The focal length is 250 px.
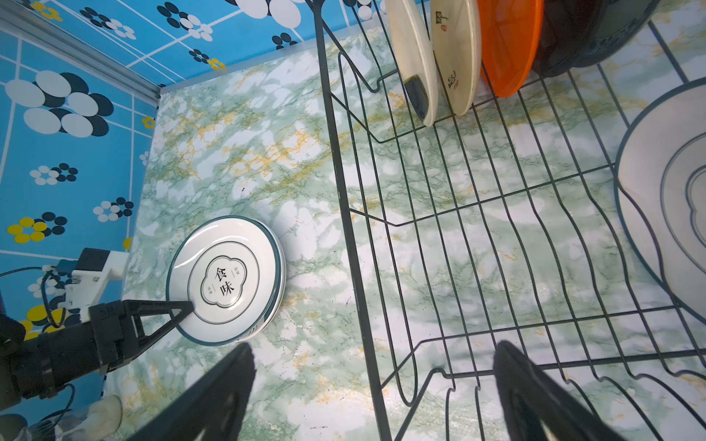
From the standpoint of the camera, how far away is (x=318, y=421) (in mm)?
330

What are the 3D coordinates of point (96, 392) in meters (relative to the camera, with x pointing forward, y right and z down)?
(0.484, -0.530, 0.321)

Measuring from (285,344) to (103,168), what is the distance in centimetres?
57.4

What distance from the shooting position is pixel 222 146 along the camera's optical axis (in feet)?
1.613

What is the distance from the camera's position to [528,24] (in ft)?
0.715

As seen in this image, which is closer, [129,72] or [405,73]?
[405,73]

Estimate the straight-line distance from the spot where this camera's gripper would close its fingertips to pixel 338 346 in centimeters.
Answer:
27.4

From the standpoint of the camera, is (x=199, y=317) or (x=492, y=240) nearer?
(x=492, y=240)

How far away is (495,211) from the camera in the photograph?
0.304 metres

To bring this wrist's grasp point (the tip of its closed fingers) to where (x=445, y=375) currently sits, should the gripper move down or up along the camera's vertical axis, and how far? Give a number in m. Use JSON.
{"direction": "down", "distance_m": 0.124}

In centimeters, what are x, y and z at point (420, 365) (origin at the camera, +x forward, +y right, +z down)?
(30.2, 6.6, 17.1)

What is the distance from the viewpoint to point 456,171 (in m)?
0.329

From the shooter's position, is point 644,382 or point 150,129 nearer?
point 644,382

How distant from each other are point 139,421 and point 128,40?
690mm

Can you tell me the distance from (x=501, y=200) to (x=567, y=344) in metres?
0.158

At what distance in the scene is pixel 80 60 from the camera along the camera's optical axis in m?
0.522

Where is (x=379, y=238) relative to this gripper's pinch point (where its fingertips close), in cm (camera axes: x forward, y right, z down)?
(25.3, 1.8, -2.2)

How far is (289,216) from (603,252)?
405mm

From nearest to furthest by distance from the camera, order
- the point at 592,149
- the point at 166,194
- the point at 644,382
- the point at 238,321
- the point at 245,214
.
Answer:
the point at 644,382
the point at 592,149
the point at 238,321
the point at 245,214
the point at 166,194

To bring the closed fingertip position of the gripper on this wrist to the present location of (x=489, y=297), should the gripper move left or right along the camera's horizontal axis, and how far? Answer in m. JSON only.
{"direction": "right", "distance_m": 0.144}

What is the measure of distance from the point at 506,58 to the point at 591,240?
0.674 feet

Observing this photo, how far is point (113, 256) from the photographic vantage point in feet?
1.130

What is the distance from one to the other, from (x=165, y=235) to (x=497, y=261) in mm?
604

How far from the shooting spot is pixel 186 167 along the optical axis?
0.517 m

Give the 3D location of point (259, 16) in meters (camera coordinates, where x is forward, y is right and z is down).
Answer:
(0.459, -0.201, -0.348)

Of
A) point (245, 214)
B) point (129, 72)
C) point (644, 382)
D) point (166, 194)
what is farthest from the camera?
point (129, 72)

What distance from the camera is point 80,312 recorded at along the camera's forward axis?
0.293 m
